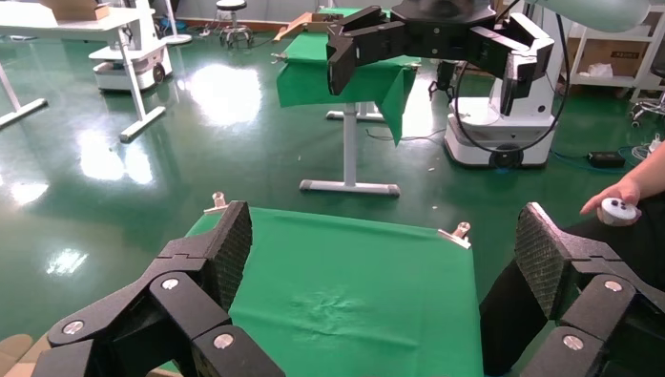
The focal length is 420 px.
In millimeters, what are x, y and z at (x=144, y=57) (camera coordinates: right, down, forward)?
(-1644, -1149, 3755)

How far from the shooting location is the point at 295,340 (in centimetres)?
64.6

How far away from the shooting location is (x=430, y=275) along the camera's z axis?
75.6 cm

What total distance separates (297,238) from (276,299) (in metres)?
0.156

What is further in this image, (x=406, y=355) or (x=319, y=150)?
(x=319, y=150)

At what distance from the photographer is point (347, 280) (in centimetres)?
74.6

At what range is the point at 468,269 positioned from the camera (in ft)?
2.529

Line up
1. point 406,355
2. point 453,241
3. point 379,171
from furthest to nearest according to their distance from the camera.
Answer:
1. point 379,171
2. point 453,241
3. point 406,355

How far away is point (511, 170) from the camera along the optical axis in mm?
2512

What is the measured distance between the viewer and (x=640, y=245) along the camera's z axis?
0.723 metres

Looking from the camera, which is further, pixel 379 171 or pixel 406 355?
pixel 379 171

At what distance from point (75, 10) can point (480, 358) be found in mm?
3005

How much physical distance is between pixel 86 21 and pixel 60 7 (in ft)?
0.479

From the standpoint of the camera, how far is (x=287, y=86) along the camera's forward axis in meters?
1.837

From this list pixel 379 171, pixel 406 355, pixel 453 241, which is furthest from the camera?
pixel 379 171

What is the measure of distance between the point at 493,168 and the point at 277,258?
6.790 ft

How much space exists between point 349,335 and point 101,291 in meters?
1.581

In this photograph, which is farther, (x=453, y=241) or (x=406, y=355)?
(x=453, y=241)

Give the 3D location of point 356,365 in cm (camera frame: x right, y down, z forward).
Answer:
(3.6, 26.2, 61.0)

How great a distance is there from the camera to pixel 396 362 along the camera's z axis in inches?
24.14

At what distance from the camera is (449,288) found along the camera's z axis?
0.727 m

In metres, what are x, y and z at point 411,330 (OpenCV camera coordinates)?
(0.128, 0.229, 0.659)

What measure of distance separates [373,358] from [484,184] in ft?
6.463
